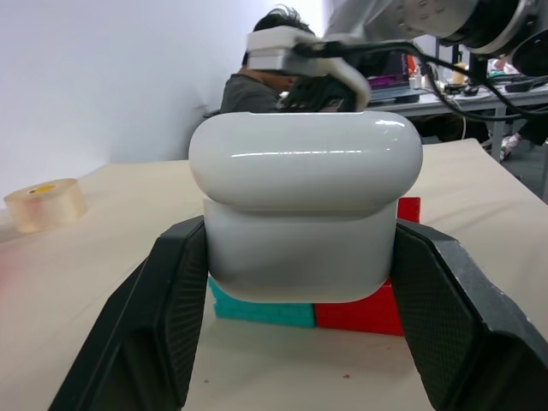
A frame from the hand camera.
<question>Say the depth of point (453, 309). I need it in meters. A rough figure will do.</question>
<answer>0.06</answer>
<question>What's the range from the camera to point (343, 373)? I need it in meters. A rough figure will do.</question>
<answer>0.19</answer>
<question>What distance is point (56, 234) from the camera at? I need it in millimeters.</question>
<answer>494</answer>
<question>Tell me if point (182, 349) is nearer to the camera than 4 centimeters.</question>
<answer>no</answer>
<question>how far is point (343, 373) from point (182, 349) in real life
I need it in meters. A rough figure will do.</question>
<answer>0.15</answer>
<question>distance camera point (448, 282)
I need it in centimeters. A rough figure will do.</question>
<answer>6</answer>
